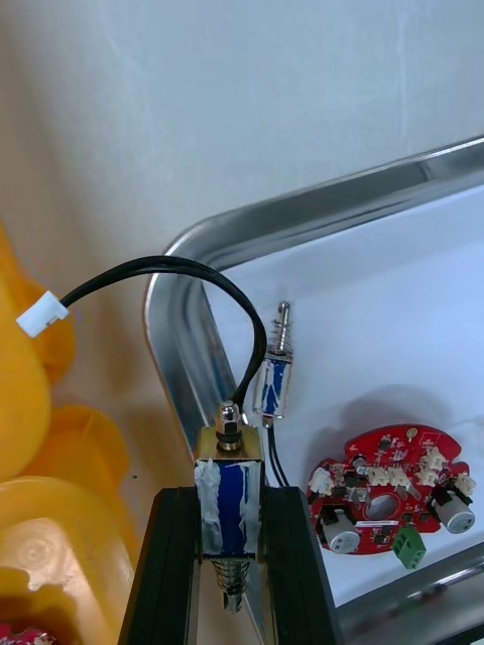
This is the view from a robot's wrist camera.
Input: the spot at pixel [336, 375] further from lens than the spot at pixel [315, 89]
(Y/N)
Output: Y
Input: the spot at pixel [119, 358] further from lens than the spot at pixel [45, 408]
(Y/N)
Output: Y
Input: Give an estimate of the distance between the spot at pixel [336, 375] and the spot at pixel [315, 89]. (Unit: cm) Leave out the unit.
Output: 13
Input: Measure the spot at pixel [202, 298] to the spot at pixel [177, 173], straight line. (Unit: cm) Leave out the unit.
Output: 5
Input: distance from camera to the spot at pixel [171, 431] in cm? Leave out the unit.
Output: 19
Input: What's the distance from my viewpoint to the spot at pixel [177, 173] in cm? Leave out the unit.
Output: 17
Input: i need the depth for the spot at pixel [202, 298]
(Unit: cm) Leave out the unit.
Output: 18
